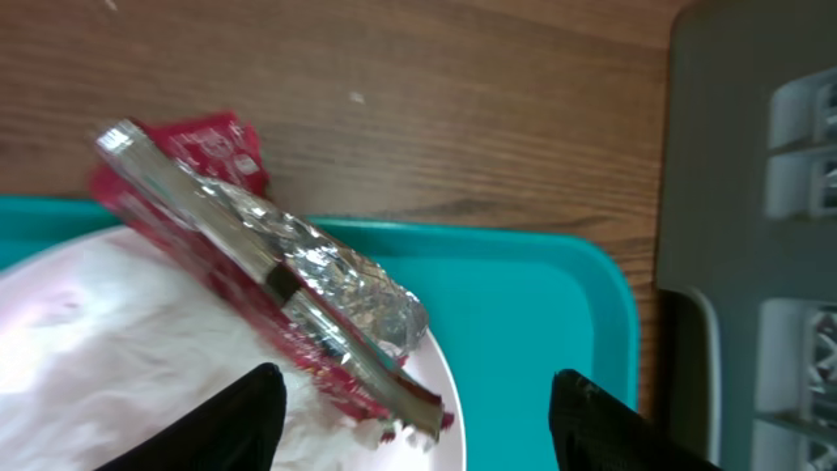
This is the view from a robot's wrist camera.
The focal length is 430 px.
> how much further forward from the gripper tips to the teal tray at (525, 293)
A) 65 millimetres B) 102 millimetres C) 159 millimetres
B)
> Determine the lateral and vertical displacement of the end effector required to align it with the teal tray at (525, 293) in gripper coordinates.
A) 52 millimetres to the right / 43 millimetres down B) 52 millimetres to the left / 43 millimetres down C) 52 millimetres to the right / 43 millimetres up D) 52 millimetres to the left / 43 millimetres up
A)
